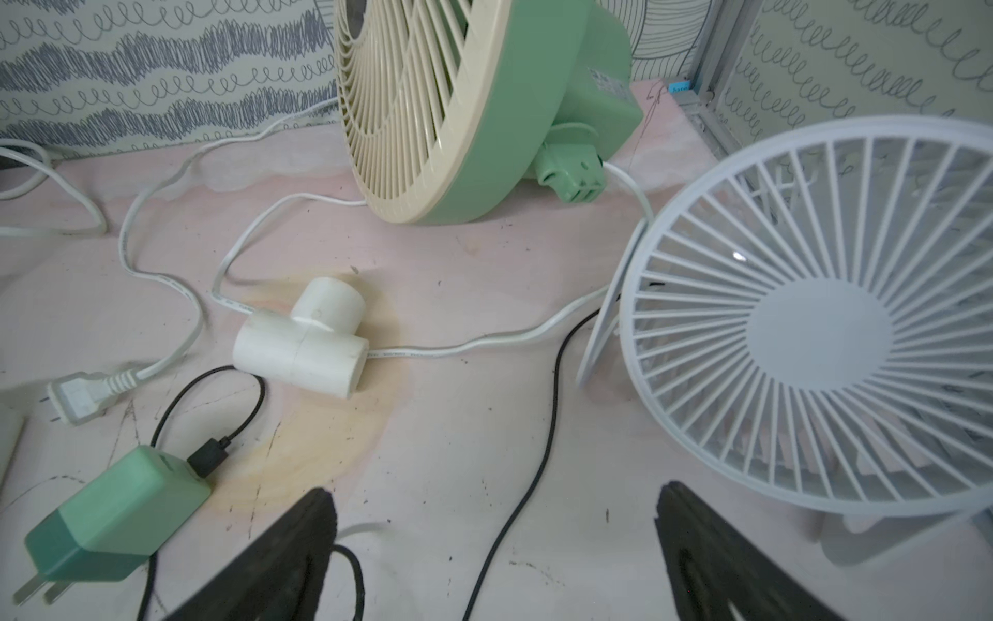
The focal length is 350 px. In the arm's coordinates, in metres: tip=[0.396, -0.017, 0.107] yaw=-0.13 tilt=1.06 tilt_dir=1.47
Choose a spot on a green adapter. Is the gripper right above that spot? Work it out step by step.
Green adapter: pixel (117, 516)
Going straight down, the gripper lands at: (501, 529)
Error right in the picture ~ -0.167 m
Error up in the picture ~ 0.001 m
Picture right, in the arm's axes = (cos(yaw), sin(yaw)) = (cos(-0.13), sin(-0.13)) = (0.992, -0.130)
Picture up, in the arm's axes = (-sin(yaw), cos(yaw)) = (0.130, 0.992)
Move = error right * picture right + error up * picture up = -0.167 * (0.992, -0.130) + 0.001 * (0.130, 0.992) = (-0.166, 0.023) m
Target = tip + move = (0.396, -0.017) + (-0.166, 0.023) = (0.230, 0.006) m
Length of the move = sqrt((-0.166)**2 + 0.023**2) = 0.168 m
Lined up (within 0.02 m)? 0.168 >= 0.02, so no
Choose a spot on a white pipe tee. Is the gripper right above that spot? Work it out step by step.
White pipe tee: pixel (306, 345)
Going straight down, the gripper lands at: (501, 529)
Error right in the picture ~ -0.105 m
Error up in the picture ~ 0.078 m
Picture right, in the arm's axes = (cos(yaw), sin(yaw)) = (cos(-0.13), sin(-0.13)) = (0.992, -0.130)
Picture up, in the arm's axes = (-sin(yaw), cos(yaw)) = (0.130, 0.992)
Move = error right * picture right + error up * picture up = -0.105 * (0.992, -0.130) + 0.078 * (0.130, 0.992) = (-0.094, 0.091) m
Target = tip + move = (0.396, -0.017) + (-0.094, 0.091) = (0.302, 0.074) m
Length of the move = sqrt((-0.094)**2 + 0.091**2) = 0.131 m
Lined up (within 0.02 m)? 0.131 >= 0.02, so no
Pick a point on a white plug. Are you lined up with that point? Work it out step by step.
White plug: pixel (81, 394)
Going straight down, the gripper lands at: (501, 529)
Error right in the picture ~ -0.259 m
Error up in the picture ~ 0.065 m
Picture right, in the arm's axes = (cos(yaw), sin(yaw)) = (cos(-0.13), sin(-0.13)) = (0.992, -0.130)
Picture up, in the arm's axes = (-sin(yaw), cos(yaw)) = (0.130, 0.992)
Move = error right * picture right + error up * picture up = -0.259 * (0.992, -0.130) + 0.065 * (0.130, 0.992) = (-0.248, 0.098) m
Target = tip + move = (0.396, -0.017) + (-0.248, 0.098) = (0.148, 0.081) m
Length of the move = sqrt((-0.248)**2 + 0.098**2) = 0.267 m
Lined up (within 0.02 m)? 0.267 >= 0.02, so no
